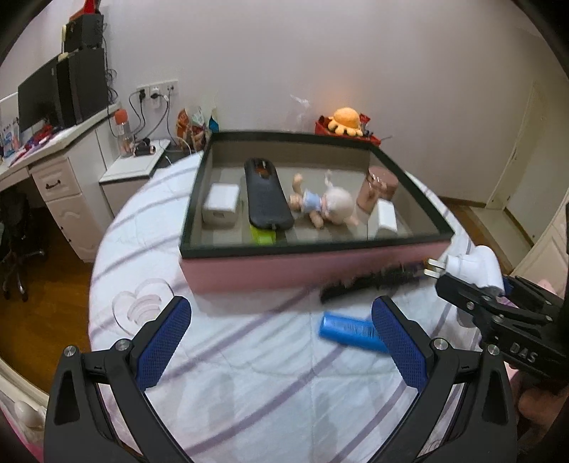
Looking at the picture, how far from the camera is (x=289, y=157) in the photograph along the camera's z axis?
34.7 cm

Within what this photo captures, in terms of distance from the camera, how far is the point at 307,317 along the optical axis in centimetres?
17.7

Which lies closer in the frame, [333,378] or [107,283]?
[333,378]

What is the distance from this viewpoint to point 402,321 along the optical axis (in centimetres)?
7.9

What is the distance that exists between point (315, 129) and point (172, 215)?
1136 millimetres

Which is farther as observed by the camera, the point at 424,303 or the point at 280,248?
the point at 424,303

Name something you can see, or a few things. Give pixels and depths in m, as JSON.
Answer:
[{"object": "black hairbrush", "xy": [373, 281], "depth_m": 0.190}, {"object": "blue tube", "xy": [350, 333], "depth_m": 0.159}, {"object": "dark oblong case", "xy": [269, 194], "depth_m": 0.243}, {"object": "white adapter", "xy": [388, 216], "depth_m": 0.221}, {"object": "white charger block", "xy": [221, 203], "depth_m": 0.233}, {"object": "striped bedspread", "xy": [249, 392], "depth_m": 0.127}]

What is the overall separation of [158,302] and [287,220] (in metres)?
0.146

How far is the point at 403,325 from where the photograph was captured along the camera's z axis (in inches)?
2.99

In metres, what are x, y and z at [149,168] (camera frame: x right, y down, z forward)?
(-0.589, -0.298, 0.841)

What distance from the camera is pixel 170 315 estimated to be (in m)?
0.085

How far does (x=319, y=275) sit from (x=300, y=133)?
0.243m

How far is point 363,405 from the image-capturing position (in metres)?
0.121

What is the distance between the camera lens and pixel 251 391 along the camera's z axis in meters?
0.128

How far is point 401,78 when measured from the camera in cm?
95.6

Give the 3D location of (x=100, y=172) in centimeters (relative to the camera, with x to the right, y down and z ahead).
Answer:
(-87.5, -30.3, 77.4)

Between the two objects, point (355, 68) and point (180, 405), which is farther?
point (355, 68)

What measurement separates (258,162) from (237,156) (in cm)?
5.9
